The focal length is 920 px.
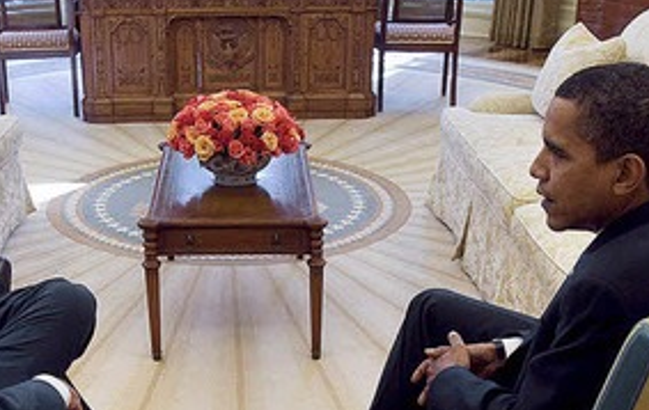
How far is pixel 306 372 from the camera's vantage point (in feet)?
9.58

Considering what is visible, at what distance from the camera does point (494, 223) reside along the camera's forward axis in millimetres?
3349

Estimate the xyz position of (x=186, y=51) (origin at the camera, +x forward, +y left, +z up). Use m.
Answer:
(5.45, 0.82, 0.92)

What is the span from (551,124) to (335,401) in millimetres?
1411

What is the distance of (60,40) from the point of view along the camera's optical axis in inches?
215

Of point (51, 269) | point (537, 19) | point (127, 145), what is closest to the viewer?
point (51, 269)

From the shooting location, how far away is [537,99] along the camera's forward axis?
13.5 ft

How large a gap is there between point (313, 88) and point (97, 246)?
2.16 meters

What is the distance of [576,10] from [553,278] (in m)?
4.54

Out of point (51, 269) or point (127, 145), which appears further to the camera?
point (127, 145)

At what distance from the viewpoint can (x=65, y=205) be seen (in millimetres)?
4226

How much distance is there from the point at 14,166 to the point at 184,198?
1.25 m

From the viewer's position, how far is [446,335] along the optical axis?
2.04m

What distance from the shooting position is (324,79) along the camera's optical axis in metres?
5.56

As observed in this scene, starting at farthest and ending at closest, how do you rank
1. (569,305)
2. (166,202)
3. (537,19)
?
(537,19) > (166,202) > (569,305)

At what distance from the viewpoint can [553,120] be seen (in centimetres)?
159

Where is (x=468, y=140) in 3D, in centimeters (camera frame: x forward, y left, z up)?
(379, -57, 26)

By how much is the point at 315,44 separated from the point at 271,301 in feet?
8.13

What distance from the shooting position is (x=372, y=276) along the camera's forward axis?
11.8ft

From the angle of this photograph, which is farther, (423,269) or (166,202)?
(423,269)

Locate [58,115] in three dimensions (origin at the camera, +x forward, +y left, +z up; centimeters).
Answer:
(552, 163, 55)

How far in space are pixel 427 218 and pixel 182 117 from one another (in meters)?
1.46

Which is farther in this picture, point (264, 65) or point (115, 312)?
point (264, 65)
